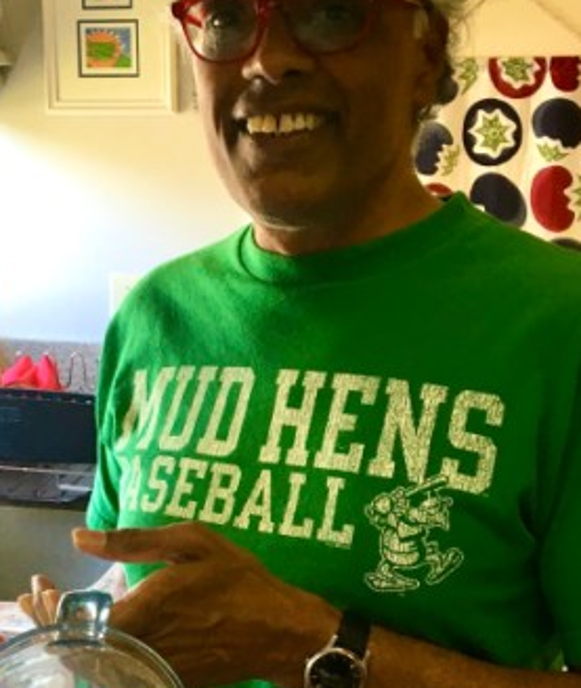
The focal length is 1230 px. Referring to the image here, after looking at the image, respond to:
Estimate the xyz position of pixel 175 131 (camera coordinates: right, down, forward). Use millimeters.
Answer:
(-231, -423, 2506)

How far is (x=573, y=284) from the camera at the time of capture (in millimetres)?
862

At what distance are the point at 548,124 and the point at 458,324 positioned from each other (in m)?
1.62

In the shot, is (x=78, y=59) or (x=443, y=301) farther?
(x=78, y=59)

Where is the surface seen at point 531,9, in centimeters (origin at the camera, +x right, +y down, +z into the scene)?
(45, -63, 238)

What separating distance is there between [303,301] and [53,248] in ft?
5.61

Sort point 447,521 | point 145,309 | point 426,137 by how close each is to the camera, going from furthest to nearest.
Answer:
point 426,137 → point 145,309 → point 447,521

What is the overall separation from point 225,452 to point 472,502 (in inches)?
7.8

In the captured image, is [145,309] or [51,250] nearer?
[145,309]

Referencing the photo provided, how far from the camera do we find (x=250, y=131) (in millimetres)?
940

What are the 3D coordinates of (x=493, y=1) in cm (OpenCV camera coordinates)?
(38, -64, 240)

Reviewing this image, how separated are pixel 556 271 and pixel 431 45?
0.23 meters

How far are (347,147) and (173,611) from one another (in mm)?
370

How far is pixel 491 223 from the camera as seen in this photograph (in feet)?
3.16

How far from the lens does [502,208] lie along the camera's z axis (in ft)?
8.08

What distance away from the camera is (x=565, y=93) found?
94.5 inches

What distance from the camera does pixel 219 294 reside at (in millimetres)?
1016

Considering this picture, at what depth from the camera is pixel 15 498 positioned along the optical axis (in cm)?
196

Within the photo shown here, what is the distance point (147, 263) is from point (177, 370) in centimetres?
159

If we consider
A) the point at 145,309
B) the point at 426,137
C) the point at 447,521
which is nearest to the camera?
the point at 447,521

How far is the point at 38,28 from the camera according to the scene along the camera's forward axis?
2528mm

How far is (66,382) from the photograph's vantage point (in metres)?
2.53

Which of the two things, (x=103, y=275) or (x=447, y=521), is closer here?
(x=447, y=521)
